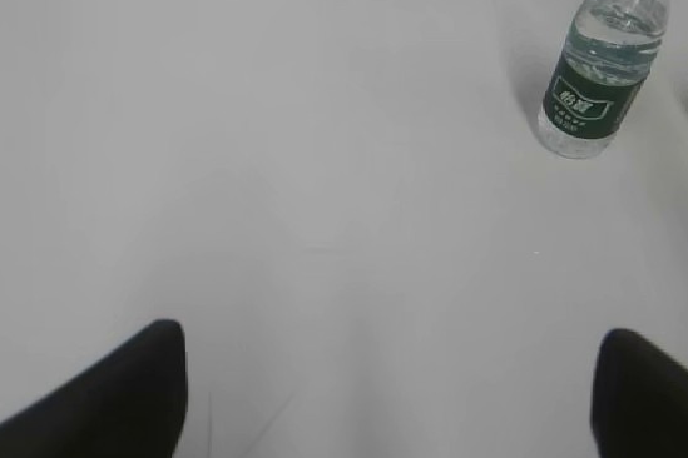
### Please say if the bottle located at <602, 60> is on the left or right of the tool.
It's right for the bottle located at <602, 60>.

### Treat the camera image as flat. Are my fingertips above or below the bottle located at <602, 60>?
In the camera image, the fingertips are below the bottle located at <602, 60>.

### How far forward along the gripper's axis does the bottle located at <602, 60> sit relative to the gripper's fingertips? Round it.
27 cm forward.

